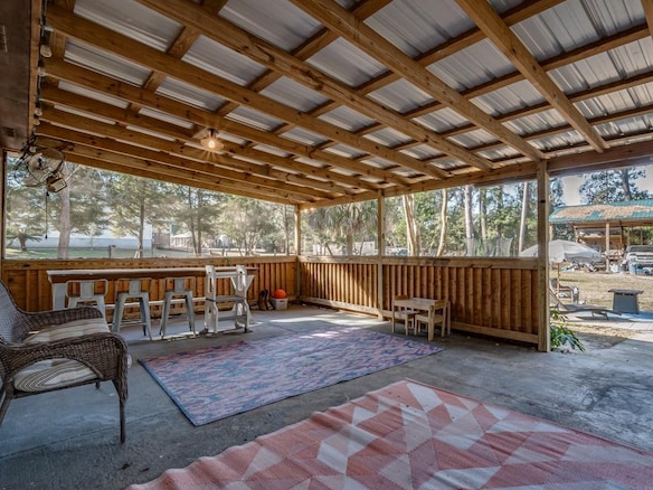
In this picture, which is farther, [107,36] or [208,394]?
[208,394]

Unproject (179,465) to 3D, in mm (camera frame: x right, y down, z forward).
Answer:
(-856, 1285, 2038)

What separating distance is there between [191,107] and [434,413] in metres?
3.75

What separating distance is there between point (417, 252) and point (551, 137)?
11.1 ft

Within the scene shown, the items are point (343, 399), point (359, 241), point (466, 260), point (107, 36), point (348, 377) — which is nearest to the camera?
point (107, 36)

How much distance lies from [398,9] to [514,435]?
113 inches

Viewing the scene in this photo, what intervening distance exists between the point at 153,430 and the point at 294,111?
3.08 metres

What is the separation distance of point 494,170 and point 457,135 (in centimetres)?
142

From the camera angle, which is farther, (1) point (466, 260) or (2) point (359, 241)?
(2) point (359, 241)

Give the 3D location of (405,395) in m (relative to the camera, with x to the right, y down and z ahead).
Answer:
(0.69, 1.31, 3.05)

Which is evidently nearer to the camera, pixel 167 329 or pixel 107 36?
pixel 107 36

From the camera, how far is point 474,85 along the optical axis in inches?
120

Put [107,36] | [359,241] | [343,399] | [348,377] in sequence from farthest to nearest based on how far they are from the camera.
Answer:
[359,241], [348,377], [343,399], [107,36]

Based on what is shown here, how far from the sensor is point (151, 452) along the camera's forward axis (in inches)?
86.4

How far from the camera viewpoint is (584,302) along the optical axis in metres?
8.80

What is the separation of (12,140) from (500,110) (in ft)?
19.6

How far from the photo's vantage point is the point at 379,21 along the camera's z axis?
2.25 meters

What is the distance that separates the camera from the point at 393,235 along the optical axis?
13.3 meters

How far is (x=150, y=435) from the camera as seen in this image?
241cm

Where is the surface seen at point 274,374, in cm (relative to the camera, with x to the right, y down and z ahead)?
(-54, 135, 366)

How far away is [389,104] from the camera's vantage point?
3465 millimetres

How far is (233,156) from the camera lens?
5.37 metres

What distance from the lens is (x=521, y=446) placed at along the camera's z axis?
2218mm
